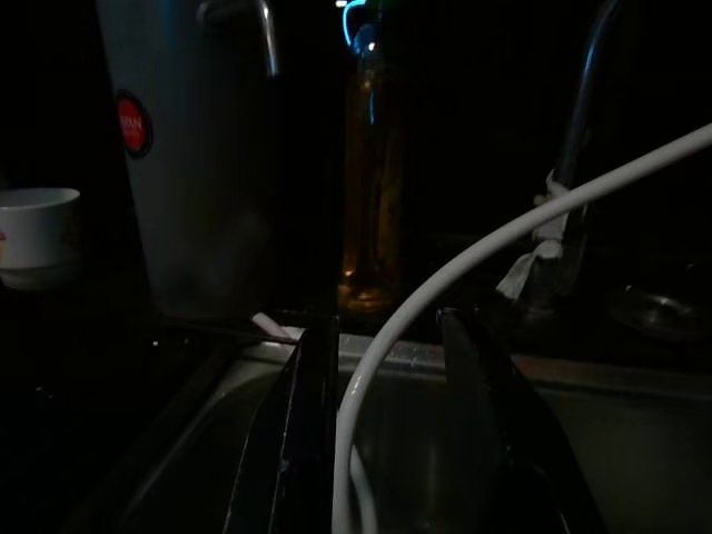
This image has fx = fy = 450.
- how far away is the surface at (x=141, y=149) from the surface at (x=197, y=158)
No need to be exact.
- 4 cm
- In this picture, how far from the camera is the surface at (x=199, y=91)? No need to be exact.
- 31 cm
- Looking at this photo, what's the depth of the surface at (x=512, y=314)? No need to be exact.
- 40 cm
